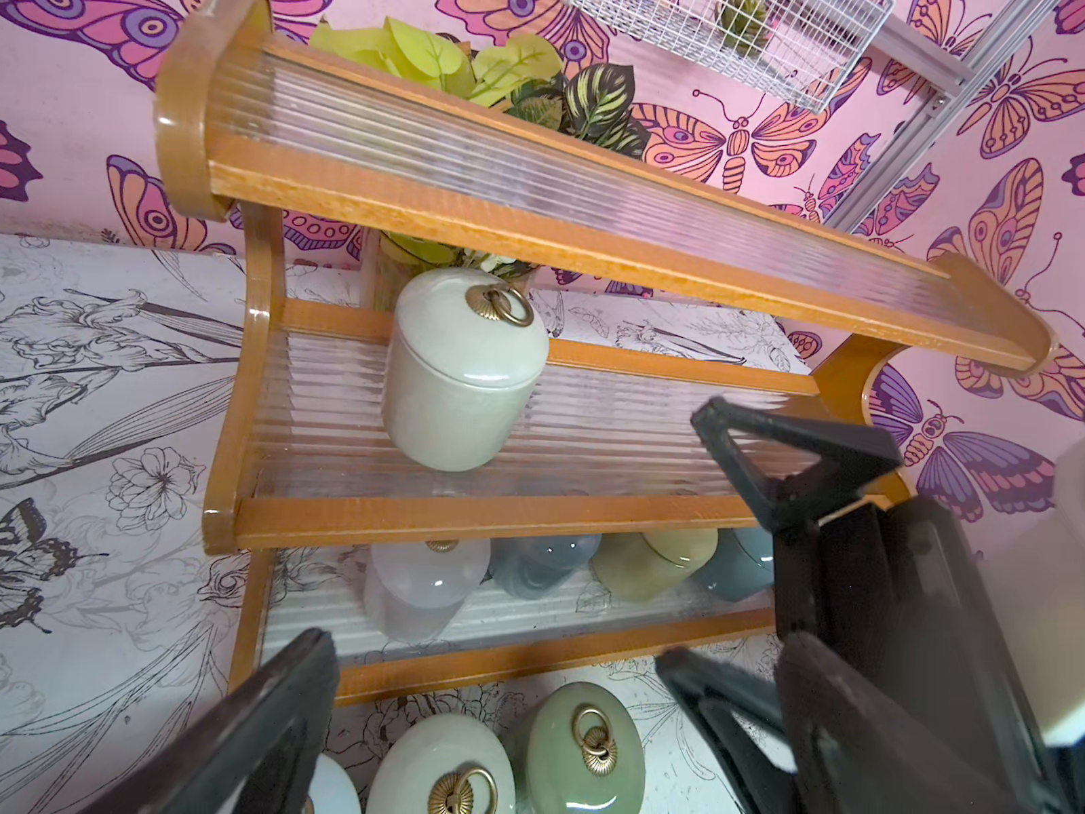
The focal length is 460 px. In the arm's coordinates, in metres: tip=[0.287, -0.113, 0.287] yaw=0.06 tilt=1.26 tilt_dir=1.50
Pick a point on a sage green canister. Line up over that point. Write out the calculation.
Sage green canister: at (574, 747)
Where the gripper would land: (421, 777)
Gap right in the picture ≈ 0.081 m
Gap up in the picture ≈ 0.015 m
Picture right, in the arm's axes = (cos(yaw), sin(yaw)) = (cos(0.06), sin(0.06)) = (0.998, 0.060)
Picture up, in the arm's axes = (-sin(yaw), cos(yaw)) = (-0.060, 0.998)
Move = gap right · picture right + gap up · picture up = 0.081 · (0.998, 0.060) + 0.015 · (-0.060, 0.998) = (0.080, 0.020) m
New position = tip + move = (0.287, -0.113) + (0.080, 0.020) = (0.367, -0.093) m
Length of the move = √(0.080² + 0.020²) = 0.082 m
Already lined up (within 0.02 m)? 0.082 ≥ 0.02, so no
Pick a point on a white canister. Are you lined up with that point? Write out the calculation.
White canister: at (470, 340)
Where the gripper would land: (421, 777)
Gap right in the picture ≈ -0.029 m, ignoring height (the point only appears right of the landing spot because of the viewpoint)
Gap up in the picture ≈ 0.125 m
Picture right, in the arm's axes = (cos(yaw), sin(yaw)) = (cos(0.06), sin(0.06)) = (0.998, 0.060)
Picture up, in the arm's axes = (-sin(yaw), cos(yaw)) = (-0.060, 0.998)
Move = gap right · picture right + gap up · picture up = -0.029 · (0.998, 0.060) + 0.125 · (-0.060, 0.998) = (-0.036, 0.123) m
New position = tip + move = (0.287, -0.113) + (-0.036, 0.123) = (0.251, 0.010) m
Length of the move = √((-0.036)² + 0.123²) = 0.128 m
Lined up (within 0.02 m)? 0.128 ≥ 0.02, so no
